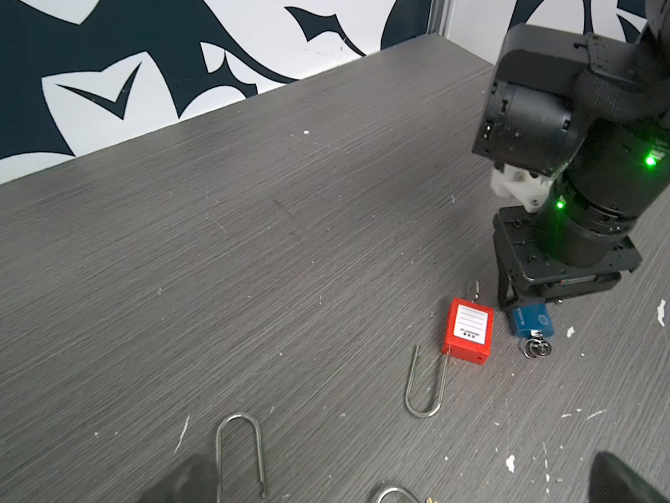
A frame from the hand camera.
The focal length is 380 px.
Input: Camera-to-surface at (x=232, y=456) range?
a: 99.5 in
b: 48.1 in
c: 23.3 in
d: 11.2 in
Output: d
Input: Compute the norm of the vector from the surface at (x=485, y=410) to the surface at (x=387, y=464).
a: 3.5 in
b: 0.7 in
c: 2.0 in
d: 1.2 in
Output: a
Input: Estimate the camera's range to the surface at (x=337, y=119).
a: 21.7 in
b: 32.2 in
Output: a
Input: Estimate depth: the surface at (x=326, y=15).
a: 24.4 in
b: 38.6 in
Output: a
